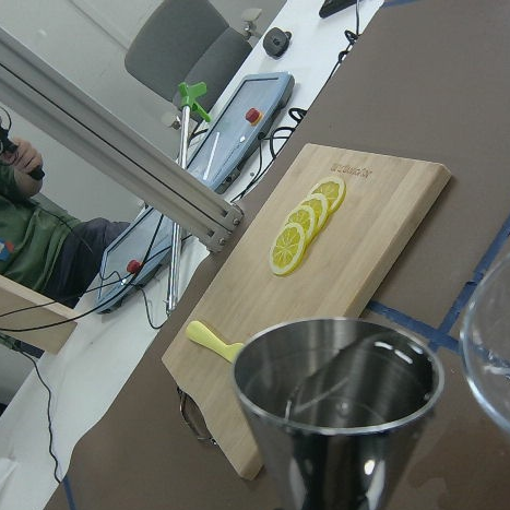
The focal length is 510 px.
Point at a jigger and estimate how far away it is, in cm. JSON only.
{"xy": [335, 452], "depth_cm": 14.3}
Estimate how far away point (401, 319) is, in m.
0.422
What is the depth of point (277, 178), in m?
0.684
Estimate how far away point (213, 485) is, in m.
0.476
